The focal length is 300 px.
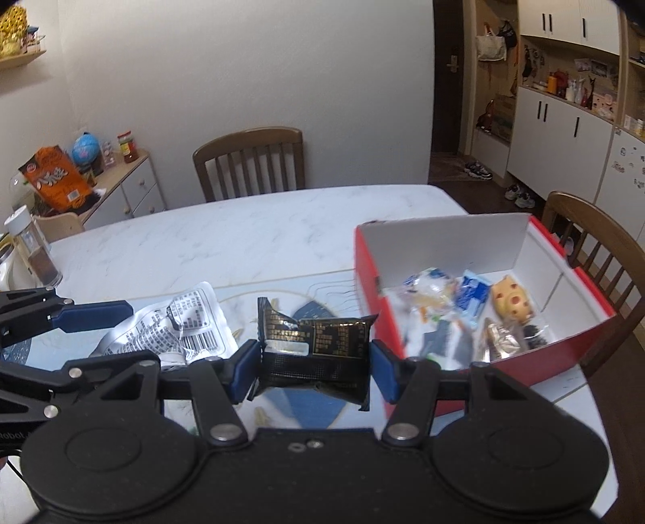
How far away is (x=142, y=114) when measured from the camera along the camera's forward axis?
996mm

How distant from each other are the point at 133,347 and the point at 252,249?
379mm

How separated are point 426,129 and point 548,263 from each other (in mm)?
1103

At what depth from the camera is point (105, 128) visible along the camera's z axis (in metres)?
0.986

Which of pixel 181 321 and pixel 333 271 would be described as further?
pixel 333 271

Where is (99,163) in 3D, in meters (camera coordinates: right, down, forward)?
(-0.993, -0.515, 1.039)

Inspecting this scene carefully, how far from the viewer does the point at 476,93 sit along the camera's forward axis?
7.417ft

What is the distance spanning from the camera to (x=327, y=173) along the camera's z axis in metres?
1.310

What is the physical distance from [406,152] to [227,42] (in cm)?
92.8

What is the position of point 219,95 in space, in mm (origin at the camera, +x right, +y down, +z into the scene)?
(-394, -732, 1016)

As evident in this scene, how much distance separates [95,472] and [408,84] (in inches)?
55.21

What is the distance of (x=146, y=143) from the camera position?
1.088 m

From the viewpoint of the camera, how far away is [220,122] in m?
1.095

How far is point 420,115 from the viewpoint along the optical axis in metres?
1.151

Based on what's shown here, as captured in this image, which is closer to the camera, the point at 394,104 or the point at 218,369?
the point at 218,369

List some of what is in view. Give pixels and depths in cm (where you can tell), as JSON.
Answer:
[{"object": "black packet", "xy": [317, 355], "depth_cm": 13.6}, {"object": "marble bench", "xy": [242, 241], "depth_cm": 54.9}, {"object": "yellow toy", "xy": [510, 300], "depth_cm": 33.0}, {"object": "wooden chair", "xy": [250, 165], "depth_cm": 121.3}, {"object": "open red box", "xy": [577, 347]}]

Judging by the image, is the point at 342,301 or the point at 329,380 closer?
the point at 329,380

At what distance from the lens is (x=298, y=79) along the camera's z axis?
3.337ft
